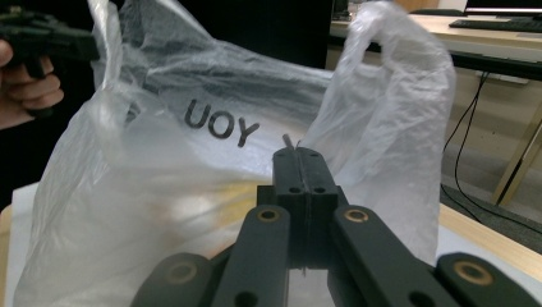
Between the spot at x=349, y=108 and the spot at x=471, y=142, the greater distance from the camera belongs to the spot at x=471, y=142.
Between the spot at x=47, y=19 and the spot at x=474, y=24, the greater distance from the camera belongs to the spot at x=474, y=24.
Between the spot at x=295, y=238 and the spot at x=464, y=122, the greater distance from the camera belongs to the spot at x=464, y=122.
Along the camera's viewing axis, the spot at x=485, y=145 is 4.1 feet out.
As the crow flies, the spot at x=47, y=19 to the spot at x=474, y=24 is 5.1 feet.
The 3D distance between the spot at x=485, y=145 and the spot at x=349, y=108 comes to 4.7 feet.
